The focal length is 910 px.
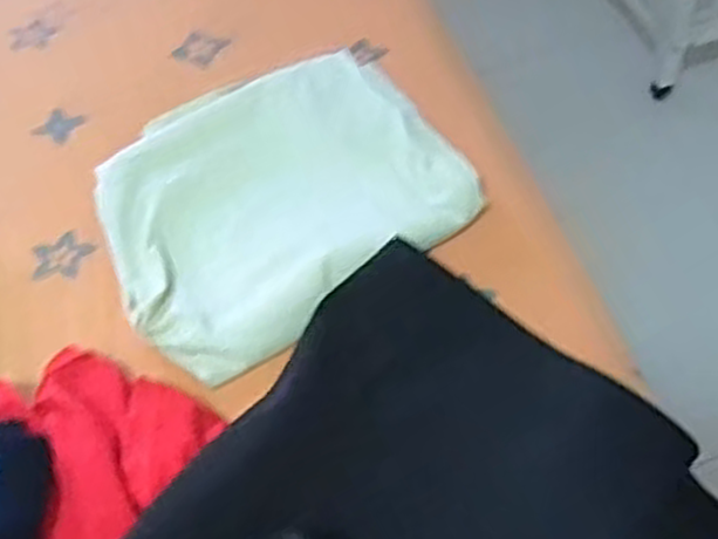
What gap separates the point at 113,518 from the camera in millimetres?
551

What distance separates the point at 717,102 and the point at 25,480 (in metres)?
1.288

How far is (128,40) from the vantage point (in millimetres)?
890

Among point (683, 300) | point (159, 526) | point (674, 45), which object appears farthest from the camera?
point (683, 300)

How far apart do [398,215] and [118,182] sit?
0.739 feet

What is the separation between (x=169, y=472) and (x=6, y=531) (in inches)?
3.92

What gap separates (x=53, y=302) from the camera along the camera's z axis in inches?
28.13

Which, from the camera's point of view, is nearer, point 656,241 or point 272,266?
point 272,266

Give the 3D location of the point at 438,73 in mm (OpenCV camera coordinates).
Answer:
(74, -182, 834)

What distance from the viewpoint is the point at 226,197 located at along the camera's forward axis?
709 millimetres

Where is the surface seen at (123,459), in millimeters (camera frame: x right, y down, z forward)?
(-150, 121, 583)

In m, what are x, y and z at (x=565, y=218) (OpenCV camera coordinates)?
(0.395, -0.098, 1.725)

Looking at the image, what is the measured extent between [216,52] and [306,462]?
18.61 inches

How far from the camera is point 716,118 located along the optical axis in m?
1.481

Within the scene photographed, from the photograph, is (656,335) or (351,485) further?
(656,335)

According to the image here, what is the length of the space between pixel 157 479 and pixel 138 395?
6.5 cm

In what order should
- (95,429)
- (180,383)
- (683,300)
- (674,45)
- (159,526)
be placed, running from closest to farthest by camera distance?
(159,526) → (95,429) → (180,383) → (674,45) → (683,300)

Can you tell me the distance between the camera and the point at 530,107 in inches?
71.64

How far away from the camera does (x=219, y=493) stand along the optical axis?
527 millimetres

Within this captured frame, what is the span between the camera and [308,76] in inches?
30.40

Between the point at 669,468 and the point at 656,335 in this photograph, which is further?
the point at 656,335

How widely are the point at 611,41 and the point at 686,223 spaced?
338mm

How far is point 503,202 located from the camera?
0.724 meters
